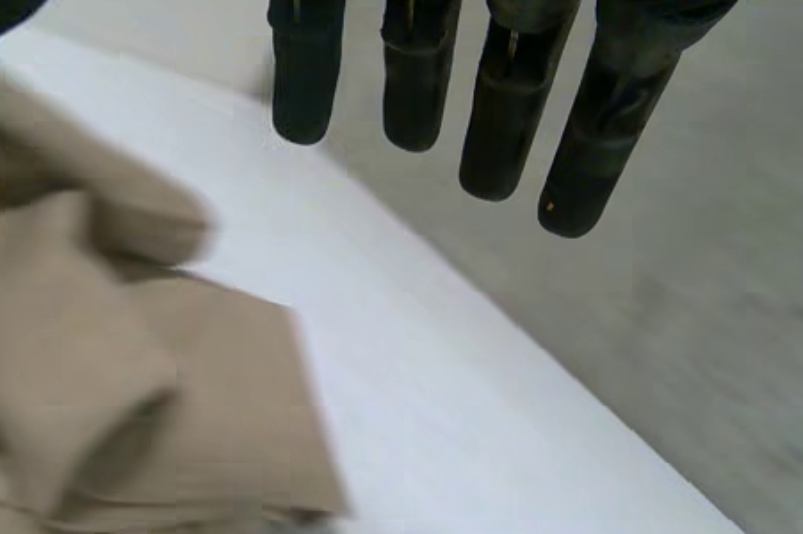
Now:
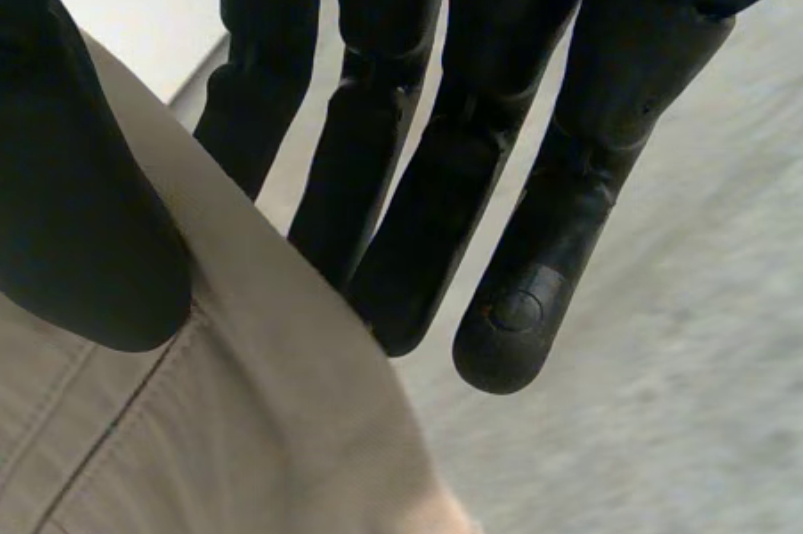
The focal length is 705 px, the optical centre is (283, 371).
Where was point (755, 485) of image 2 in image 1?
out of view
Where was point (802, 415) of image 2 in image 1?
out of view
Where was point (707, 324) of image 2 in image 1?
out of view
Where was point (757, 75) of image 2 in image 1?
out of view
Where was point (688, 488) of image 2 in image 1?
out of view
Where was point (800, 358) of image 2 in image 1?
out of view
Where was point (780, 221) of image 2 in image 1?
out of view
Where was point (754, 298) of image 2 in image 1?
out of view
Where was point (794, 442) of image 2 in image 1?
out of view
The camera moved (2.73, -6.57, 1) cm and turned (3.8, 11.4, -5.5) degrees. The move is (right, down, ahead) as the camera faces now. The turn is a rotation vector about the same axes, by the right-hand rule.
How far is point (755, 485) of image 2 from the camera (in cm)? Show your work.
In image 1: out of view, so can't triangulate
Depth by eye ~ 57.4 cm
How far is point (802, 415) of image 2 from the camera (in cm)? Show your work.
In image 1: out of view, so can't triangulate
Depth by eye ~ 56.1 cm
